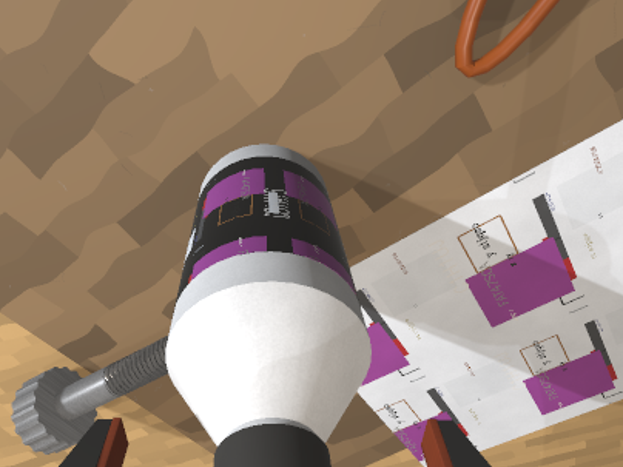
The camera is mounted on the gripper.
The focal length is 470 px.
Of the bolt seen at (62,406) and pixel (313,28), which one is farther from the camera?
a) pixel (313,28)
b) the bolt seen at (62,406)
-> b
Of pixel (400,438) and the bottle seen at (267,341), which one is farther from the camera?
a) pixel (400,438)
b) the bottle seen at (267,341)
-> a
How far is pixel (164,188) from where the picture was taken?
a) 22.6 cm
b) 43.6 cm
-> a
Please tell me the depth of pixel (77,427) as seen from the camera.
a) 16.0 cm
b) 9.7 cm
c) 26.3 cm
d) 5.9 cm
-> c
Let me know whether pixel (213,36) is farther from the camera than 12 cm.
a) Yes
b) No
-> a
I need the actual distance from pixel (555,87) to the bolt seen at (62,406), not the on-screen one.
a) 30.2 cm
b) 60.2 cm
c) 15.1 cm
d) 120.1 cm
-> a
